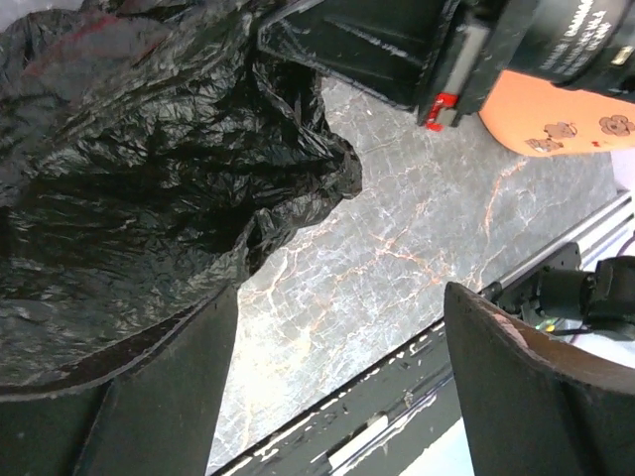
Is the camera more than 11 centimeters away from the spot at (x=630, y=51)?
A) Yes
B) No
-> A
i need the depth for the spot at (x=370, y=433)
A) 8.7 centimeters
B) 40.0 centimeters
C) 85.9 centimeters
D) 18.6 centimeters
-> B
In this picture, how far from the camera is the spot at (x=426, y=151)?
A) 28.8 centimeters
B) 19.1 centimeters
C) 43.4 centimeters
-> C
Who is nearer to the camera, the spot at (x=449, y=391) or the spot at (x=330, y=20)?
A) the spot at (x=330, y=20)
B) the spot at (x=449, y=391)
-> A
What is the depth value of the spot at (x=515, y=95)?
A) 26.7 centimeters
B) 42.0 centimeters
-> B
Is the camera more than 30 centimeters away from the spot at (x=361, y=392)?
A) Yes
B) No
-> A
